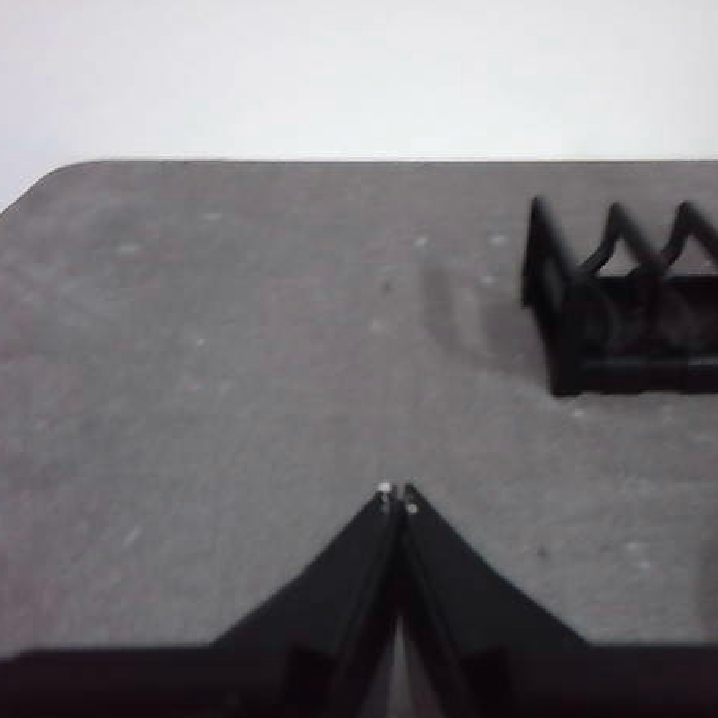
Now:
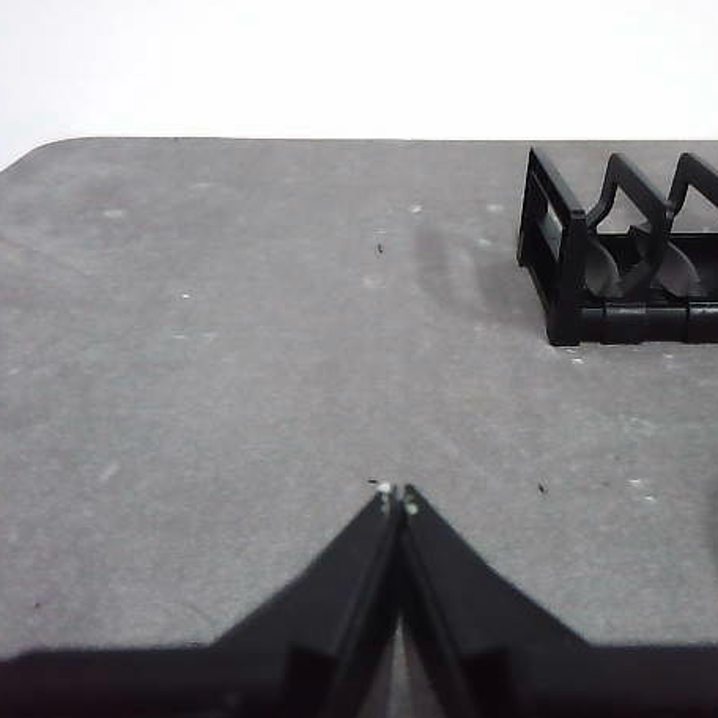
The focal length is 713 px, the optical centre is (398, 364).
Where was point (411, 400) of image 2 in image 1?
[418, 457]
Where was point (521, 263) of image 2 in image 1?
[525, 304]
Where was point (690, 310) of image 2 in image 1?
[688, 363]
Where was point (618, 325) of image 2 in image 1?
[617, 375]
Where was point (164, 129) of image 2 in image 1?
[175, 153]
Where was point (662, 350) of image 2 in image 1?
[661, 401]
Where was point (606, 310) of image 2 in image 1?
[606, 363]
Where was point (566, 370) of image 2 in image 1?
[567, 424]
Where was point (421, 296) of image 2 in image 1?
[427, 341]
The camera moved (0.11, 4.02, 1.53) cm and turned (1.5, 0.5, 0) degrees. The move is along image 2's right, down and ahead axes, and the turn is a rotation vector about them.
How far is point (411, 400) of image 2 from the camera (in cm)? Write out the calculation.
Same point in image 1: (418, 457)
Lens distortion: small
With the camera's turn undone = (418, 457) rotated by (-1.5, -0.5, 0) degrees = (412, 476)
Parallax in y = 476 − 400 = 76 px
Pixels from centre = 476 − 364 = 112 px
Depth = (focal length × move down − pixels from centre × move ahead) / parallax = (713 × 4.02 − 112 × 1.53) / 76 = (2866.26 − 171.36) / 76 = 2694.9 / 76 = 35.5 cm
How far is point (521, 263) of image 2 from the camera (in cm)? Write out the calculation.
Same point in image 1: (525, 304)
Lens distortion: small
With the camera's turn undone = (525, 304) rotated by (-1.5, -0.5, 0) degrees = (518, 323)
Parallax in y = 323 − 263 = 60 px
Pixels from centre = 323 − 364 = -41 px
Depth = (focal length × move down − pixels from centre × move ahead) / parallax = (713 × 4.02 − (-41) × 1.53) / 60 = (2866.26 − (-62.73)) / 60 = 2928.99 / 60 = 48.8 cm
